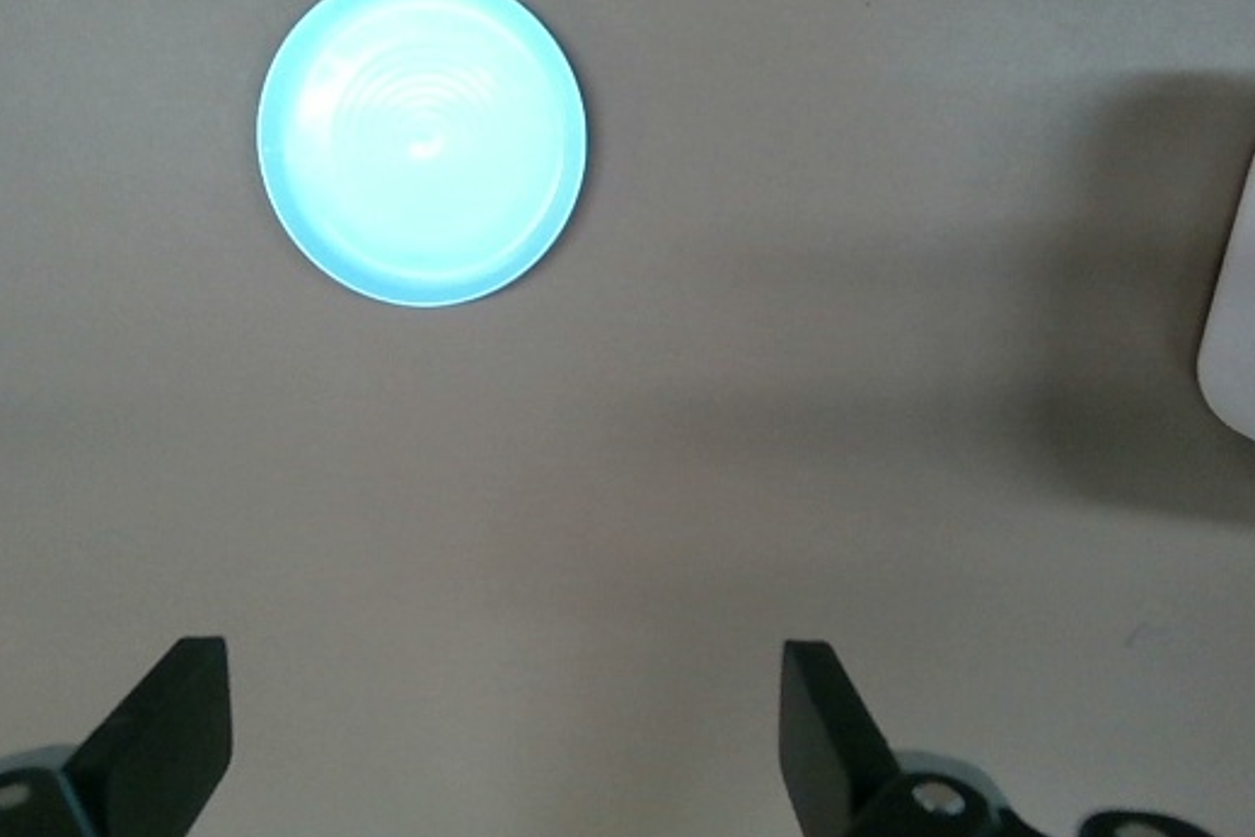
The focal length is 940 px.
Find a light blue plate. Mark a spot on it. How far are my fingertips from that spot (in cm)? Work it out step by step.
Where the fingertips would meet: at (505, 693), depth ≈ 16.4 cm
Light blue plate: at (419, 124), depth ≈ 53.3 cm
Forward = object depth - fingertip depth = 53.3 - 16.4 = 36.9 cm
Right of the fingertips ≈ -7.2 cm
Down from the fingertips ≈ -18.4 cm
Total distance = √(forward² + right² + down²) = √(36.9² + (-7.2)² + (-18.4)²) = 41.9 cm
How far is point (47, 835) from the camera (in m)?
0.097
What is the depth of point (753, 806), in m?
0.619
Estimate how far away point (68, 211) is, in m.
0.559
